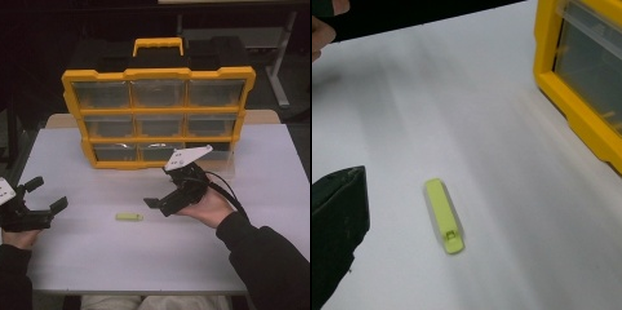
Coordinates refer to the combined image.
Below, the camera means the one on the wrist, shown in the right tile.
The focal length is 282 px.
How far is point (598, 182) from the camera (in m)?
0.242
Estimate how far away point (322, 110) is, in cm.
31.8
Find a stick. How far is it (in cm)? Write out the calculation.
Position in the image: (445, 215)
Endpoints: (432, 180), (456, 252)
Apparent span = sqrt((456 - 432)^2 + (252 - 180)^2) = 76 px
Actual span: about 6.2 cm
Depth = focal length * actual span / apparent span = 282 * 6.2 / 76 = 23.0 cm
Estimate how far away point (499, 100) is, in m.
0.317
